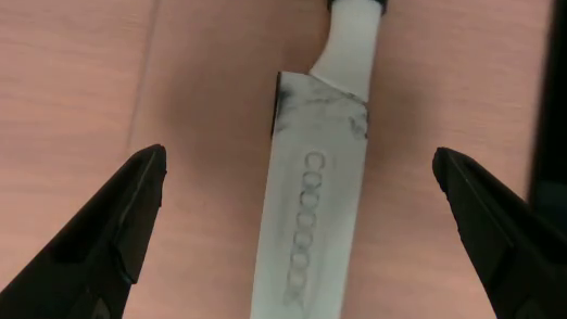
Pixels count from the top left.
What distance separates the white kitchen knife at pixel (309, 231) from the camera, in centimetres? 16.5 centimetres
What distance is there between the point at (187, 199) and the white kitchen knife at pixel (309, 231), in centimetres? 6.4 centimetres
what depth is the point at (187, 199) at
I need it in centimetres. 17.8 centimetres
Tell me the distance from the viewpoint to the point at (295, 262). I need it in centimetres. 16.4 centimetres
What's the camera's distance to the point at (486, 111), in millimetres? 185 millimetres
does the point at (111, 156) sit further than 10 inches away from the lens No
